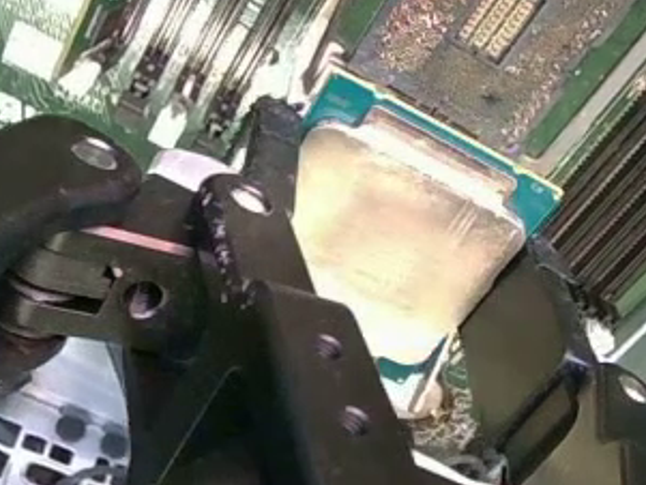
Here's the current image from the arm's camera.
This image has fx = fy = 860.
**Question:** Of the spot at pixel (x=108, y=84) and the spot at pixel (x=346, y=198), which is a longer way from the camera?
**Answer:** The spot at pixel (x=108, y=84).

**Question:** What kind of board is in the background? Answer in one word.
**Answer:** Motherboard

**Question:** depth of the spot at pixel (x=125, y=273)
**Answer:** 10.2 cm.

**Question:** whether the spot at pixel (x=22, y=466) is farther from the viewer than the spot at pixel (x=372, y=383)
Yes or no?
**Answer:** Yes.

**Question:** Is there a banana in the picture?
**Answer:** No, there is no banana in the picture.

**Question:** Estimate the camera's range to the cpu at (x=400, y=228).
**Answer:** 14.3 cm.

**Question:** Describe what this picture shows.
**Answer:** A black robotic gripper holds a computer processor with a shiny metal lid above a green circuit board.

